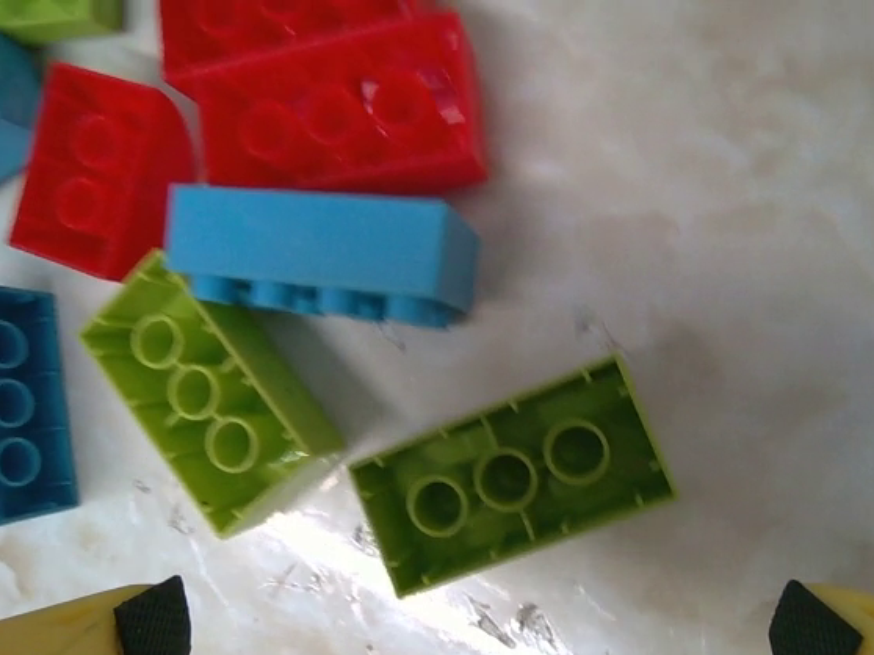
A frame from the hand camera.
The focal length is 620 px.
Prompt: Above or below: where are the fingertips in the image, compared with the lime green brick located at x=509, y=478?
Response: below

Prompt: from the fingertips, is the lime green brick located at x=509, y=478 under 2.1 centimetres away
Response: no

